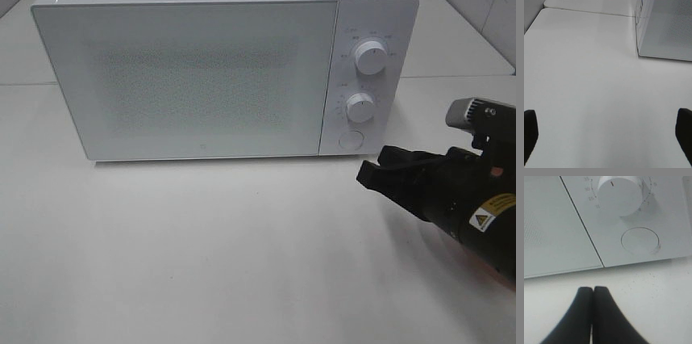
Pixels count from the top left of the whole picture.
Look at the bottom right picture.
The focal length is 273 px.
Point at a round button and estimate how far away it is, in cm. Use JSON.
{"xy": [640, 240], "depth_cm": 25.6}
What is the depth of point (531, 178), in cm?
22.7
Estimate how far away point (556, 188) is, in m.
0.23
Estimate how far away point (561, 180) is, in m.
0.22
